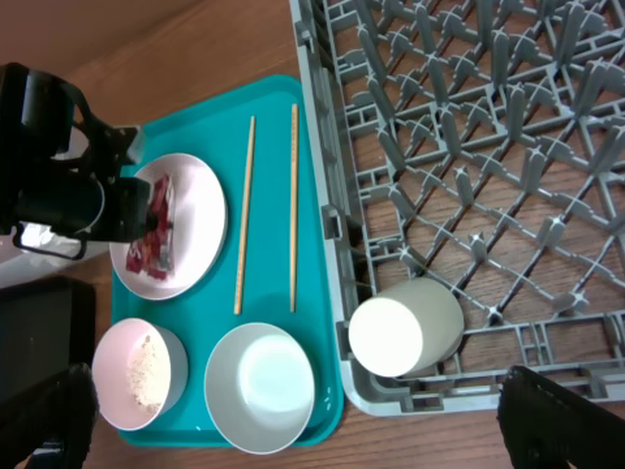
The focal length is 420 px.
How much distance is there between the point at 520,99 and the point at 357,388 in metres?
0.25

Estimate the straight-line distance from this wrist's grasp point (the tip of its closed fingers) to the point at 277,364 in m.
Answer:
0.36

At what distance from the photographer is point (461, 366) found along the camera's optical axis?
0.37 m

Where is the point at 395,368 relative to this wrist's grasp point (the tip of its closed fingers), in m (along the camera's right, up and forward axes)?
(0.061, -0.059, 0.203)

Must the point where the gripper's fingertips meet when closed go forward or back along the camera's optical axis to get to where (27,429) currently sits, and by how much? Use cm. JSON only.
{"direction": "back", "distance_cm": 2.5}

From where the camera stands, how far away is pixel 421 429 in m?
0.38

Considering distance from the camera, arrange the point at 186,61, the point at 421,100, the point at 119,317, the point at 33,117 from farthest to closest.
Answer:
1. the point at 186,61
2. the point at 119,317
3. the point at 421,100
4. the point at 33,117

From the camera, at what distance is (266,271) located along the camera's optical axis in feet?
1.55

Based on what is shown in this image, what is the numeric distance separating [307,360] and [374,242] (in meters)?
0.13

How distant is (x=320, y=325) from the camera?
434 mm

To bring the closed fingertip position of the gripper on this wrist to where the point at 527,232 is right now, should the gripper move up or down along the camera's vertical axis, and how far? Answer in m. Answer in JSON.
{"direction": "up", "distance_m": 0.036}

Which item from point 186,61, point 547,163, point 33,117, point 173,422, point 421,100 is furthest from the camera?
point 186,61

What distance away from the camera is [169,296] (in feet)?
1.63

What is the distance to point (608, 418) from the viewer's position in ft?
0.23

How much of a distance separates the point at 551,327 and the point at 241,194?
1.125 ft

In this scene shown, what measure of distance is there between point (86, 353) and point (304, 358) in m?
0.32

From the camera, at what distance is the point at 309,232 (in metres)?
0.46

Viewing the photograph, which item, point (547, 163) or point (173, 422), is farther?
point (173, 422)

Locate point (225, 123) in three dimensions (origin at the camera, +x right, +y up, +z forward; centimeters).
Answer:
(-11.2, 14.3, 53.8)

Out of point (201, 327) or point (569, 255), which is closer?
point (569, 255)

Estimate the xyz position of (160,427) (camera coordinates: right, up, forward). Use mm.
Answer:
(-179, -228, 489)

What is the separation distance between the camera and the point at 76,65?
0.70m

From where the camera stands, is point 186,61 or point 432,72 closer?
point 432,72

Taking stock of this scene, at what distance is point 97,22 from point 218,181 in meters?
0.36

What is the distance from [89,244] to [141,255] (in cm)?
9.0

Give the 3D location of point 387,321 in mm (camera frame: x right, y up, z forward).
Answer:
(53, -61, 302)

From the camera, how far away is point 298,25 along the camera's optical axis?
15.74 inches
